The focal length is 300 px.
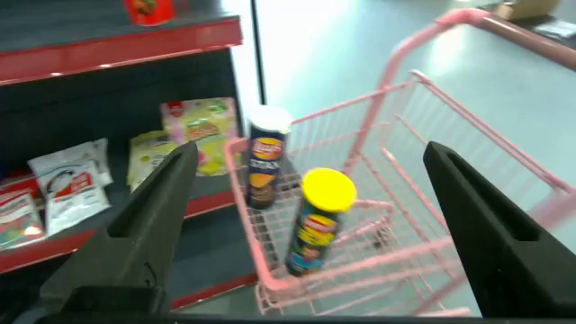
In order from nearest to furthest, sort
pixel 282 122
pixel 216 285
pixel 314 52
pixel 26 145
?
pixel 282 122 → pixel 26 145 → pixel 216 285 → pixel 314 52

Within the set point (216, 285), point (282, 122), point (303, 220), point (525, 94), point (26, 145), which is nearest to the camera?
point (303, 220)

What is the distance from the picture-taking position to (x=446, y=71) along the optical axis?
213.2cm

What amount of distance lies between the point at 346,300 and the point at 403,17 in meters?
2.896

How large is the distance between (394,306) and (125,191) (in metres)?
0.911

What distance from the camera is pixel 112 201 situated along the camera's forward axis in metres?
0.745

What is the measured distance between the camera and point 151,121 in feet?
2.908

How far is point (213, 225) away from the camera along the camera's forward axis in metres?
1.126

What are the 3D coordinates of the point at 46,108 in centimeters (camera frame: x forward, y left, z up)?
(77.1, 62.5, 15.2)

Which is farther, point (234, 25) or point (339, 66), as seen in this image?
point (339, 66)

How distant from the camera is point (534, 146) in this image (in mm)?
1635

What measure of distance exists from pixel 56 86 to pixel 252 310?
2.911 feet

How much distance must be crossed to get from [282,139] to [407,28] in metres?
2.832

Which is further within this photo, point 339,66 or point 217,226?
point 339,66

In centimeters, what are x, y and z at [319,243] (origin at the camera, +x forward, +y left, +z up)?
(40.5, -4.4, -10.5)

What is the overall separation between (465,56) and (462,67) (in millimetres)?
208

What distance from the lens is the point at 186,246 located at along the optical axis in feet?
3.544

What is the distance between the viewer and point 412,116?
172.9cm

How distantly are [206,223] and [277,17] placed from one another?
7.826 ft

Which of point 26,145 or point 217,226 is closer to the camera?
point 26,145

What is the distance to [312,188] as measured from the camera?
1.203ft

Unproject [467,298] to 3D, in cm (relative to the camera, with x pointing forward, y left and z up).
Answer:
(107.2, -65.3, -47.5)

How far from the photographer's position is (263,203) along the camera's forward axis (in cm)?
58.2
